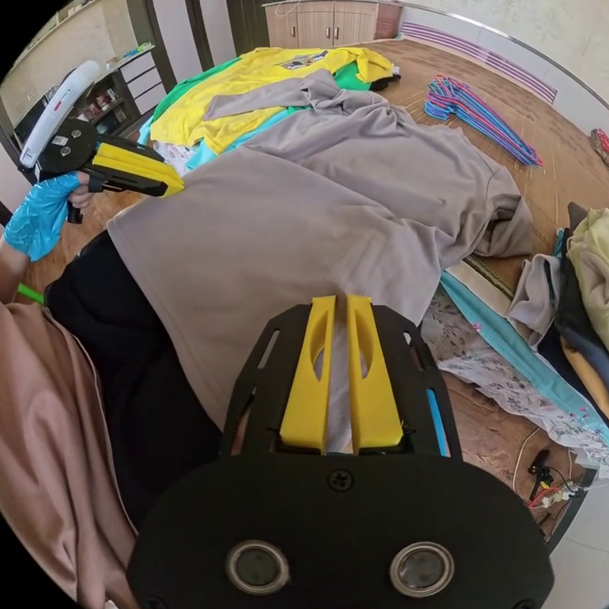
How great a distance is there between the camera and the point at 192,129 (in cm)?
46.9

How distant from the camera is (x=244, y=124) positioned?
396mm

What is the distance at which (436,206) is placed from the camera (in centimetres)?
28.8

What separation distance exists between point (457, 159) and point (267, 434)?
52.8 centimetres

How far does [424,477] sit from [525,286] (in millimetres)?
364

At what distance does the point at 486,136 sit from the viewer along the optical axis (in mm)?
411

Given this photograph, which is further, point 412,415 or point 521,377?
point 521,377

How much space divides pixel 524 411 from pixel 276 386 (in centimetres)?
66.6

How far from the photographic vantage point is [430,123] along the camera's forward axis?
1.399 feet

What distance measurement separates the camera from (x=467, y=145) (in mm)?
346

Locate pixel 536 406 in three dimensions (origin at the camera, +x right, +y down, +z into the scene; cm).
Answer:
(51.6, 24.2, 31.8)

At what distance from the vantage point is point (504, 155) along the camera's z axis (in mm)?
383

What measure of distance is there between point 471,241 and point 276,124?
427 mm

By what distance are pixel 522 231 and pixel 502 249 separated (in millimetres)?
51

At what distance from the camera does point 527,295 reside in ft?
0.76

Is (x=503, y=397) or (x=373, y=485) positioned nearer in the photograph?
(x=373, y=485)

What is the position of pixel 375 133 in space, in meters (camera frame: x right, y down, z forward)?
(0.132, -0.347, 0.376)

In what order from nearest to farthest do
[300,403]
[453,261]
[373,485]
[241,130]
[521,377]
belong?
[373,485] < [300,403] < [453,261] < [521,377] < [241,130]

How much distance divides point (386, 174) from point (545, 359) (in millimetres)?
395

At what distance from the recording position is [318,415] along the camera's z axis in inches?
2.58

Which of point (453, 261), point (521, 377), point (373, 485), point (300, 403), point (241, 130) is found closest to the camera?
point (373, 485)

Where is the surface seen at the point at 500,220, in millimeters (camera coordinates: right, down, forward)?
(313, -139, 270)

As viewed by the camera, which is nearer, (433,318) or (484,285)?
(484,285)
